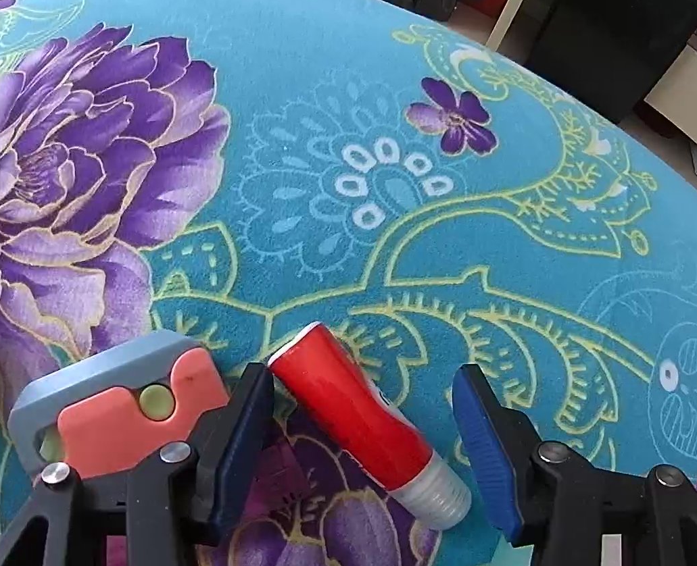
sensor-to-spot at pixel (330, 5) distance (millimetres):
206
the spot at pixel (377, 494) z-depth (millimetres):
120
the spot at pixel (168, 188) camera distance (millimetres):
145
line length the spot at pixel (377, 494) to the spot at pixel (330, 5) (millimetres):
248
direct distance the spot at pixel (44, 53)–the spot at pixel (168, 188) (millimetres):
148
range to the spot at pixel (126, 338) (millimetres):
122
the spot at pixel (513, 39) z-depth (millimetres):
968
